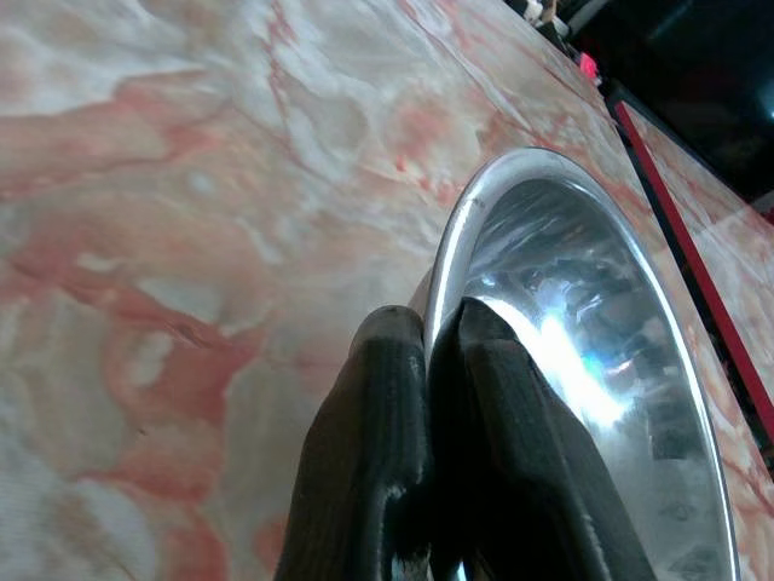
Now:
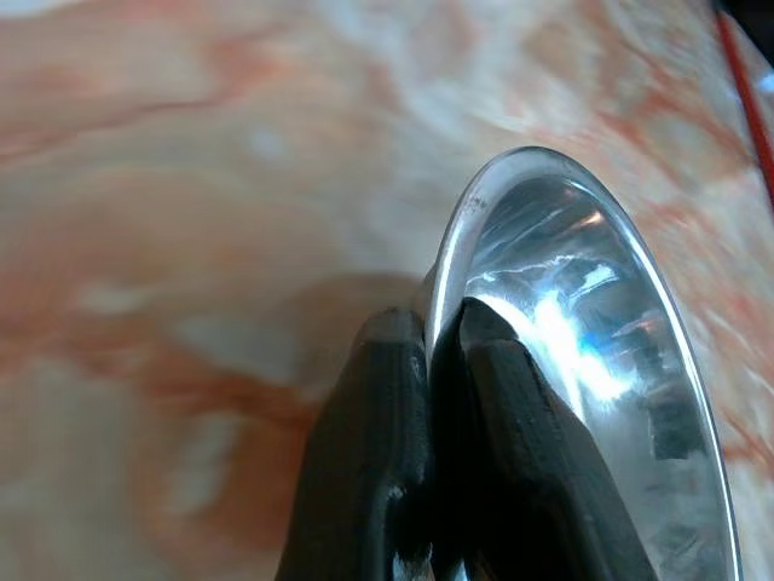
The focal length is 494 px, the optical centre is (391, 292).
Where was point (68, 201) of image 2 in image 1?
[71, 210]
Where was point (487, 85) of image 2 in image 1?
[377, 150]
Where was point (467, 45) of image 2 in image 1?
[360, 125]
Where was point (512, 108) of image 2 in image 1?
[398, 165]
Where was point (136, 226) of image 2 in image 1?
[113, 225]
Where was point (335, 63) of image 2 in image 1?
[253, 137]
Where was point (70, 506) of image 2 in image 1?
[69, 368]
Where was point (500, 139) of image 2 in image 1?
[386, 185]
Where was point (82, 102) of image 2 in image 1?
[82, 158]
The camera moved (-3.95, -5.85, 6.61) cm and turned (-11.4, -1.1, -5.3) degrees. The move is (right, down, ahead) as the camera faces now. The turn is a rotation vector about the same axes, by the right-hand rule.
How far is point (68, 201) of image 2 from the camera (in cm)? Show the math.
In image 1: (71, 210)
Lens distortion: small
Without the rotation = (71, 210) rotated by (11.4, 1.1, 5.3) degrees = (79, 75)
Shift in y = 75 - 201 = -126 px
Pixels from centre = 75 - 292 = -217 px
Depth = (focal length * move down - pixels from centre * move ahead) / shift = (494 * (-5.85) - (-217) * 6.61) / (-126) = (-2889.9 - (-1434.37)) / (-126) = -1455.53 / (-126) = 11.6 cm
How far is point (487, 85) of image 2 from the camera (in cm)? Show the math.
In image 1: (377, 150)
Lens distortion: small
Without the rotation = (377, 150) rotated by (11.4, 1.1, 5.3) degrees = (405, 35)
Shift in x = 405 - 487 = -82 px
Pixels from centre = 405 - 391 = 14 px
Depth = (focal length * move right - pixels from centre * move ahead) / shift = (494 * (-3.95) - 14 * 6.61) / (-82) = (-1951.3 - 92.54) / (-82) = -2043.84 / (-82) = 24.9 cm
